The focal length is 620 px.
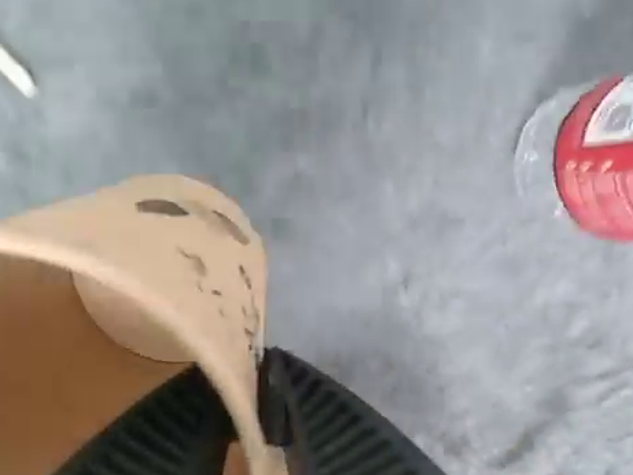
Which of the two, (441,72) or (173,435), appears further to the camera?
(441,72)

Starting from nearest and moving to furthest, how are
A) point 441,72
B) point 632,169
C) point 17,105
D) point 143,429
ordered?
point 143,429
point 632,169
point 17,105
point 441,72

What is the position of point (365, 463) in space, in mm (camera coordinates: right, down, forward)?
(8, 35, 95)

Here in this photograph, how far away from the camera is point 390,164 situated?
264 mm

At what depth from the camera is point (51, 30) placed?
23.2 cm

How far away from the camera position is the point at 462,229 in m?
0.27

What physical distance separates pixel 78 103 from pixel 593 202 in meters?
0.19

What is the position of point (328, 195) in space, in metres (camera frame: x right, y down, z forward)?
(0.005, -0.018, 0.260)

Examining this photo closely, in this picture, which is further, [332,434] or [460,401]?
[460,401]

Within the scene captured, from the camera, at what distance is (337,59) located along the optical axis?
255mm

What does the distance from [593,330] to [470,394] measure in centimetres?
6.7

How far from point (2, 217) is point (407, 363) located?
176mm

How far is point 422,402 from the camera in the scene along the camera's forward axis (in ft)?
0.91

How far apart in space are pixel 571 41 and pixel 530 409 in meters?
0.17

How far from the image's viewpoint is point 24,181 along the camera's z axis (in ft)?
0.77

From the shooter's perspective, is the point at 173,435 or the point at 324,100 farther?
the point at 324,100

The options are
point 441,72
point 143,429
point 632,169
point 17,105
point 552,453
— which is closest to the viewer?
point 143,429

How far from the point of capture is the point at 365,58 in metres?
0.26

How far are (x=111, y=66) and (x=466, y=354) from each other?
192mm

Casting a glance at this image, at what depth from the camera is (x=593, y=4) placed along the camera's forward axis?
0.28 metres

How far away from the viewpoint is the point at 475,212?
10.79 inches

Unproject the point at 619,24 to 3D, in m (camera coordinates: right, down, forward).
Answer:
(0.133, -0.093, 0.278)

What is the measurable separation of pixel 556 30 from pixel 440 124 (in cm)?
6.5
